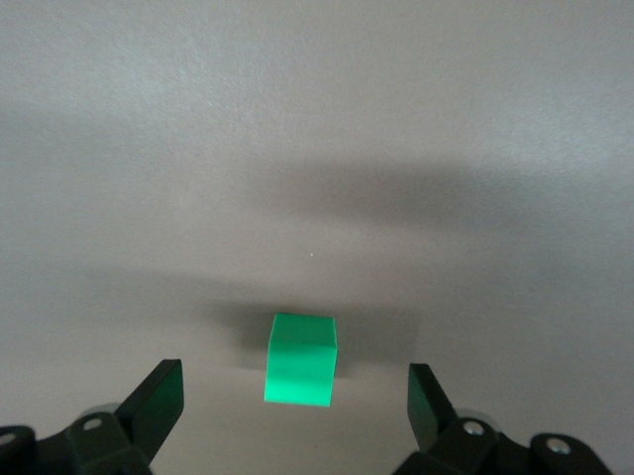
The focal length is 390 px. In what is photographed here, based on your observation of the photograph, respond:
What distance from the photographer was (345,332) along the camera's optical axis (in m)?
0.21

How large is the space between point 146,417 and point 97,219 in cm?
11.7

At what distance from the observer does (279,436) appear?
8.91 inches

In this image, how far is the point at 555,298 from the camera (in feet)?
0.69

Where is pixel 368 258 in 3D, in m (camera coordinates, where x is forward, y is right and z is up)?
(0.201, 0.025, -0.009)

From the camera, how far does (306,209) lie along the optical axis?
0.20 metres

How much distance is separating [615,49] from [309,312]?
19.6 cm

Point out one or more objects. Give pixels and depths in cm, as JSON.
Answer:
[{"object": "green cube", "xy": [300, 360], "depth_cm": 17.7}]

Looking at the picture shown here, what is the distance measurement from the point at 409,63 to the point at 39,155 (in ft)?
0.61

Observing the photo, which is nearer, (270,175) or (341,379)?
(270,175)

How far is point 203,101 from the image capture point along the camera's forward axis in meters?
0.18

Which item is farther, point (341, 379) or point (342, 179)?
point (341, 379)

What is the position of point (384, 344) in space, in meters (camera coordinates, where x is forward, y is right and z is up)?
(0.213, 0.036, -0.057)

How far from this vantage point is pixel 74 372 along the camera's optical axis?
0.709 ft

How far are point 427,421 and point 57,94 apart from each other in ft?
0.70

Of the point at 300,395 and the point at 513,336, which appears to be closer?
the point at 300,395

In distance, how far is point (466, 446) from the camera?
9.7cm

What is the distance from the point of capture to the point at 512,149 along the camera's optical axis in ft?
0.62
